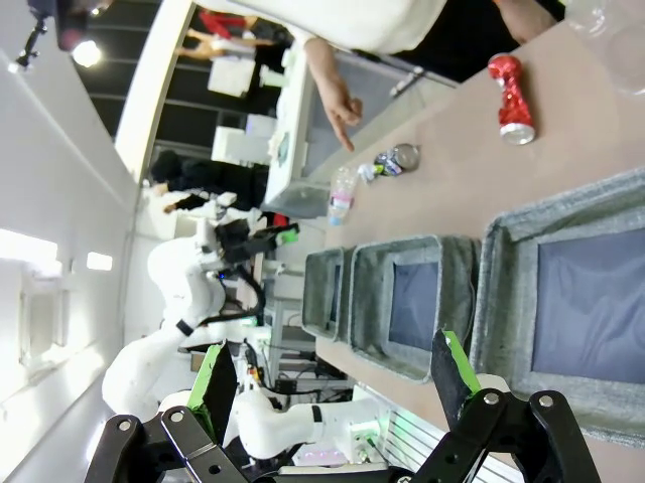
**Question:** What's the depth to point (309, 343)?
(a) 1.34 m
(b) 4.41 m
(c) 2.43 m
**Answer:** (c)

**Question:** What's the depth to point (285, 196)?
(a) 1.11 m
(b) 2.18 m
(c) 4.28 m
**Answer:** (b)

**Question:** What's the depth to point (45, 51)?
(a) 0.25 m
(b) 1.77 m
(c) 0.92 m
(d) 0.48 m
**Answer:** (b)

**Question:** What's the depth to point (462, 438)?
(a) 0.08 m
(b) 0.05 m
**Answer:** (a)

**Question:** What's the depth to point (382, 129)?
(a) 3.02 m
(b) 1.47 m
**Answer:** (a)

**Question:** What's the depth to point (155, 235)?
(a) 3.11 m
(b) 1.67 m
(c) 5.80 m
(d) 0.90 m
**Answer:** (c)

